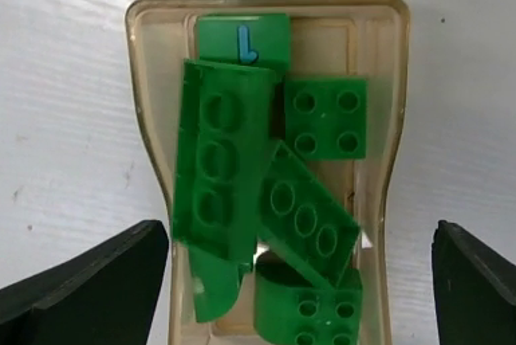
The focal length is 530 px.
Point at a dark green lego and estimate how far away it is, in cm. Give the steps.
Pixel: (326, 108)
Endpoints: (325, 77), (325, 159)
Apparent size = 159 - 77 = 82 px
Physical size ≈ 3.1 cm
Depth = focal length * physical size / apparent size = 530 * 3.1 / 82 = 20.0 cm
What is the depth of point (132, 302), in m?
0.125
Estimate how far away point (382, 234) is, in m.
0.240
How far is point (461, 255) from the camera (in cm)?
11.1
